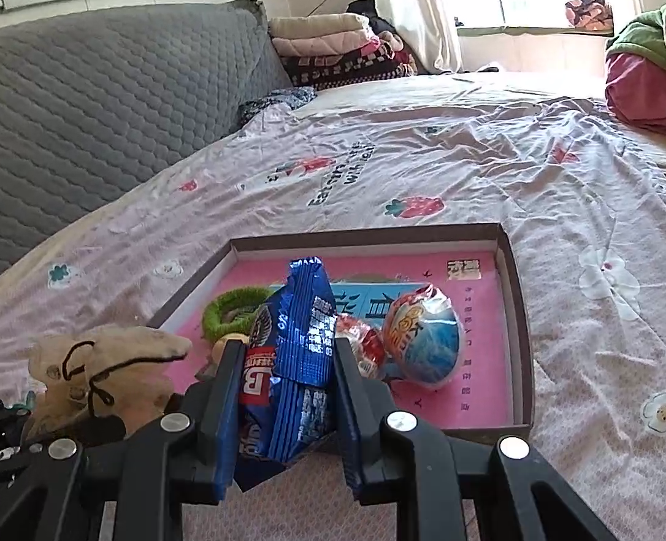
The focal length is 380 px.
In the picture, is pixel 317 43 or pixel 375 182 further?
pixel 317 43

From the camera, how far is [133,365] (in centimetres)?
14.7

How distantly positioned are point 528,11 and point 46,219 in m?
3.659

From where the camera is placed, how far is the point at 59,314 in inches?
15.76

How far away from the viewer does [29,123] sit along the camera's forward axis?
60.3cm

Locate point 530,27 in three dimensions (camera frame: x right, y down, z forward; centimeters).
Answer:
(150.3, -171.8, 204.4)

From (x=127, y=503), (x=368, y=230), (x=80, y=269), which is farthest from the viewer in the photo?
(x=80, y=269)

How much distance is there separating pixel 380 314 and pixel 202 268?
0.200 m

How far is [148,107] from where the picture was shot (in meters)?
0.949

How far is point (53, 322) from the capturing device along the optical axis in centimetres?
38.6

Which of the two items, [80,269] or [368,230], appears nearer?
[368,230]

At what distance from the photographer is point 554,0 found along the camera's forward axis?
88.02 inches

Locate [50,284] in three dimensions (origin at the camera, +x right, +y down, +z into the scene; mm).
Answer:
(-433, 28, 463)

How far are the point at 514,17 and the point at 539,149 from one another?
10.055 ft

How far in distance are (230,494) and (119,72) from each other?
1111 millimetres

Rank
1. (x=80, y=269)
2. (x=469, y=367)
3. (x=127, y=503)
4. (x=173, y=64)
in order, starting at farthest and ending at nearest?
(x=173, y=64) > (x=80, y=269) > (x=469, y=367) > (x=127, y=503)

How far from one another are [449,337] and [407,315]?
0.098 feet

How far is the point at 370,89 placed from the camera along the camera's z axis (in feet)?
4.743

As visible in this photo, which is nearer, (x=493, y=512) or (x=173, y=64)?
(x=493, y=512)

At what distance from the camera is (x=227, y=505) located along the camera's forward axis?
0.183 m

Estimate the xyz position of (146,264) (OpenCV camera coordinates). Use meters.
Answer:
(-0.245, -0.006, 0.455)

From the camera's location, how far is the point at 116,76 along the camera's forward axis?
2.753 ft

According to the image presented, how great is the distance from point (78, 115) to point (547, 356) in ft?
3.396
